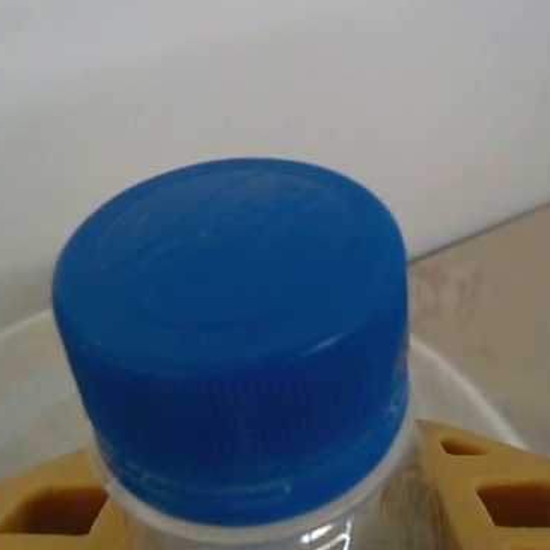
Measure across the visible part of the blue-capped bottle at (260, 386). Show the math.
True size ≈ 3.3 cm
Edges: (86, 408), (406, 369)
Size in pixels = √((406 − 86)² + (408 − 369)²) = 322 px
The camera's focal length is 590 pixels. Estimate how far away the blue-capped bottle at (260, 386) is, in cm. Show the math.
Depth = focal length × true size / size in pixels = 590 × 3.3 / 322 = 6.0 cm
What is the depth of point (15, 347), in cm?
25.6
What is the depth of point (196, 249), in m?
0.064
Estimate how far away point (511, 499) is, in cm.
7.0
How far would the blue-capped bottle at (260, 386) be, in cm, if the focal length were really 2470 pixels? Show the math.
Depth = focal length × true size / size in pixels = 2470 × 3.3 / 322 = 25.3 cm
